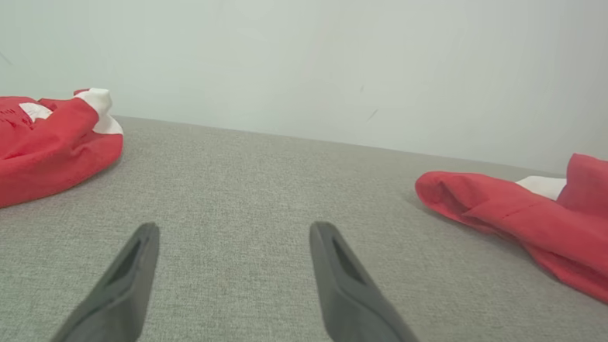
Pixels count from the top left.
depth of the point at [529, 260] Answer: 322 millimetres
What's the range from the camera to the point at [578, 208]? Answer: 366 millimetres
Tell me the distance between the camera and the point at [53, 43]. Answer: 517 millimetres
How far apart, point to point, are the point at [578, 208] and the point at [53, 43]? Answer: 659 millimetres
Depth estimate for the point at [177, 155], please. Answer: 351 millimetres
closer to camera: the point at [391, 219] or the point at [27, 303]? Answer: the point at [27, 303]
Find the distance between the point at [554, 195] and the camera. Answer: 451 millimetres
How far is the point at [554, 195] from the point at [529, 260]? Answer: 164 millimetres
